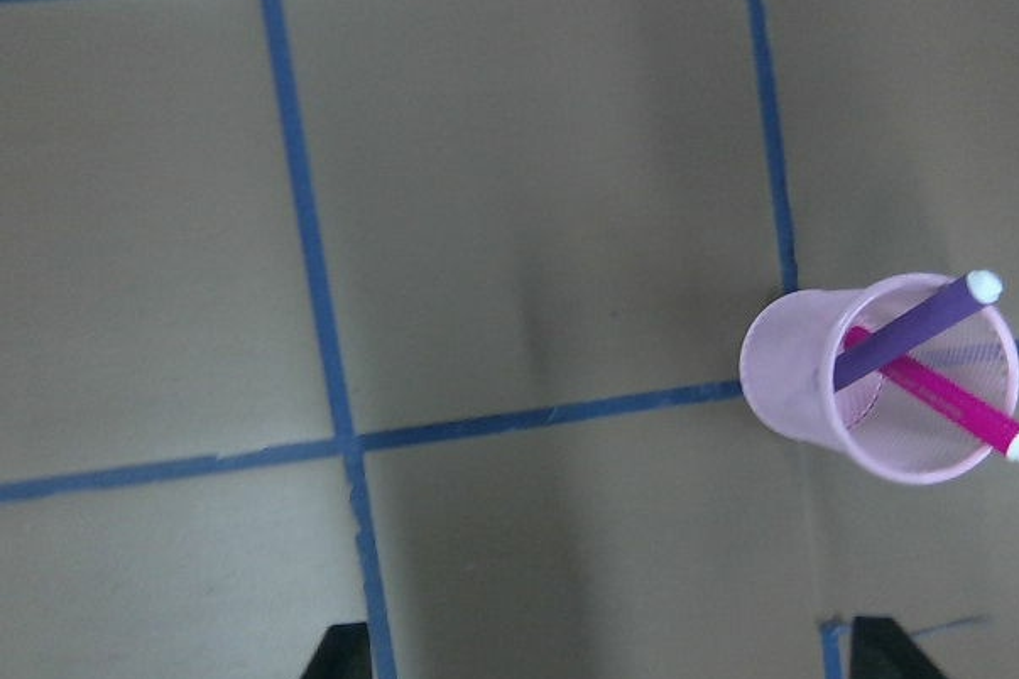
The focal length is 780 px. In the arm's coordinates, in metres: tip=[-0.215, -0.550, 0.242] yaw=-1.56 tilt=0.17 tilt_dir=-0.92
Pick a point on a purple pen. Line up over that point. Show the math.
Purple pen: pixel (974, 291)
Going straight down, the gripper lands at: (507, 461)
Error right in the picture ≈ 0.179 m
Error up in the picture ≈ 0.077 m
Picture right, in the arm's axes = (cos(yaw), sin(yaw)) = (cos(-1.56), sin(-1.56)) = (0.011, -1.000)
Picture up, in the arm's axes = (-sin(yaw), cos(yaw)) = (1.000, 0.011)
Move = error right × picture right + error up × picture up = 0.179 × (0.011, -1.000) + 0.077 × (1.000, 0.011) = (0.079, -0.178) m
New position = tip + move = (-0.215, -0.550) + (0.079, -0.178) = (-0.136, -0.728) m
Length of the move = √(0.079² + (-0.178)²) = 0.195 m
Already lined up (within 0.02 m)? 0.195 ≥ 0.02, so no
